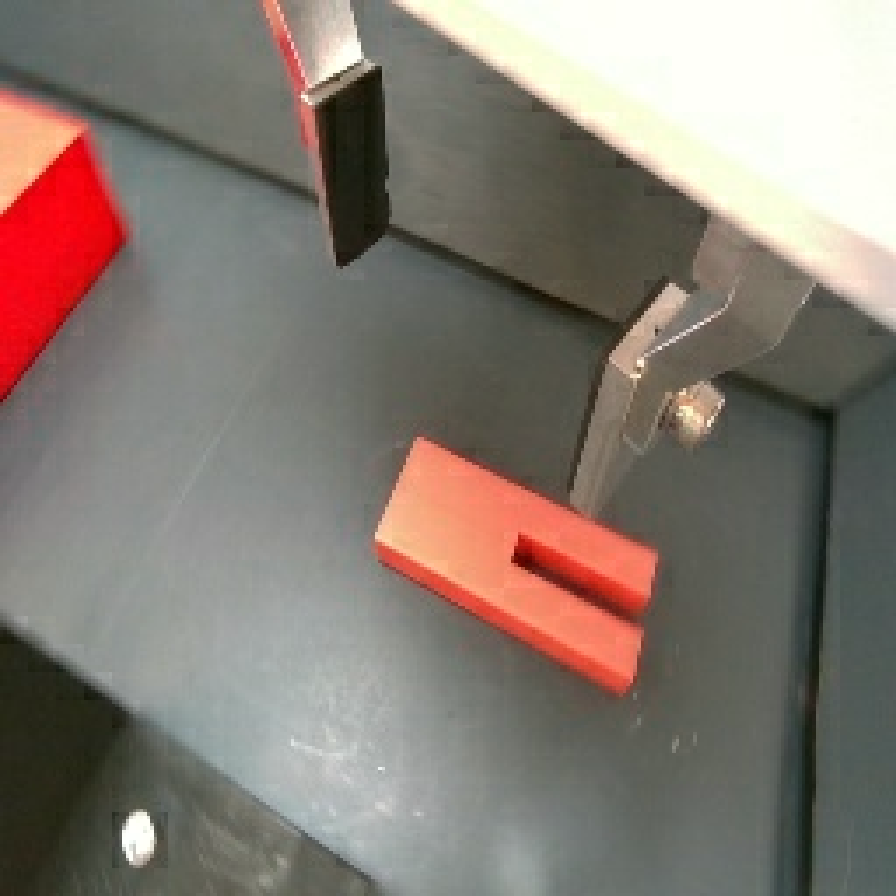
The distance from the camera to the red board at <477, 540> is 20.8 centimetres.
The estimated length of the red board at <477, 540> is 10.0 centimetres.
